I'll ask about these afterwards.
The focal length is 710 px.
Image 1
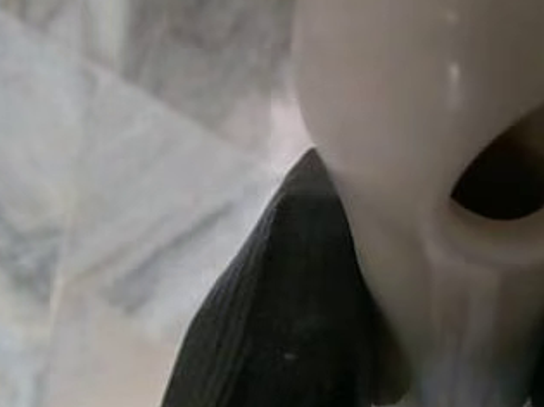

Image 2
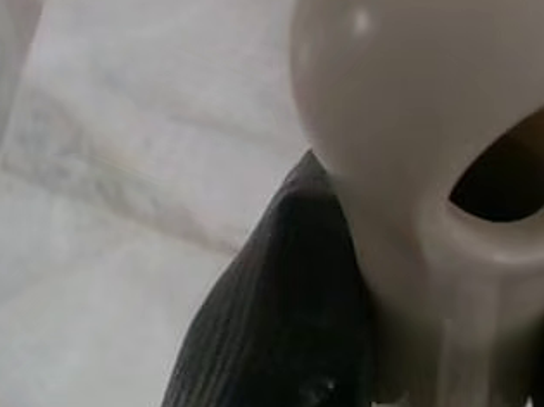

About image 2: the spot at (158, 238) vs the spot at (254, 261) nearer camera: spot at (254, 261)
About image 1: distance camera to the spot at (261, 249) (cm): 7
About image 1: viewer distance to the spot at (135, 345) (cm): 75
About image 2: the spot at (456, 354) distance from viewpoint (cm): 7
